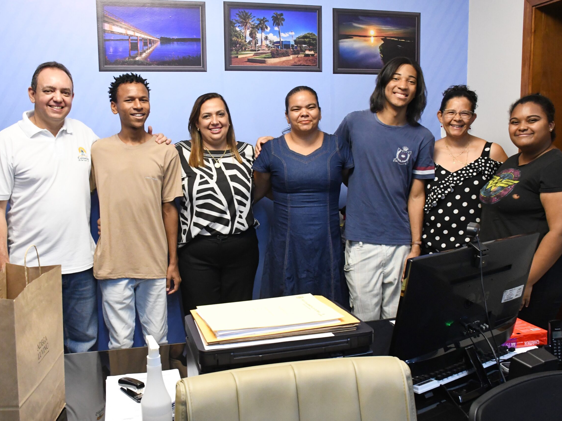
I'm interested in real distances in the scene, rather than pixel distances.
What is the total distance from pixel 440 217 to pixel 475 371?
3.98 ft

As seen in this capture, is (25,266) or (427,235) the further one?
(427,235)

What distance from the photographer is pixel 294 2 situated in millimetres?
2855

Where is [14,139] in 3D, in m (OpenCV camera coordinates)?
(-1.21, -0.32, 2.11)

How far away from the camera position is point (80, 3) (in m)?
2.57

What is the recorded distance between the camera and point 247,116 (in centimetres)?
287

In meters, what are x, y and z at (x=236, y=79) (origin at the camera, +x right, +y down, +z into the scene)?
(-0.27, -0.79, 2.81)

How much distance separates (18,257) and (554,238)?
2.40 meters

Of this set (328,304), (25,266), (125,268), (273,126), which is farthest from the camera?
(273,126)

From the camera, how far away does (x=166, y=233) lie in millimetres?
2445

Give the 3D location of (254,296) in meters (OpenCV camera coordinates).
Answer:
(-0.17, 0.54, 2.95)

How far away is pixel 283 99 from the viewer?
115 inches

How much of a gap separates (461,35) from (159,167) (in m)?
2.23

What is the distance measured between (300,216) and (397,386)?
1.41m

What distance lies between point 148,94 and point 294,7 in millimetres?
1086

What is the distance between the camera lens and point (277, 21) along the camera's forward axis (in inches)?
112

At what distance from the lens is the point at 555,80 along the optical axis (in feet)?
8.74

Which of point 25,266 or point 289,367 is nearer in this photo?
point 289,367

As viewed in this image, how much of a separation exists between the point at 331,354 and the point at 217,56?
2.13 metres

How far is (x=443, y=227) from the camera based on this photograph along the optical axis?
7.68ft

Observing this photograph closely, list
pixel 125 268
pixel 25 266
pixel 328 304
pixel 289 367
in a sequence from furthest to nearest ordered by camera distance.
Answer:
1. pixel 125 268
2. pixel 328 304
3. pixel 25 266
4. pixel 289 367

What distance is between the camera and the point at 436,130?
125 inches

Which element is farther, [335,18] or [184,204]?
[335,18]
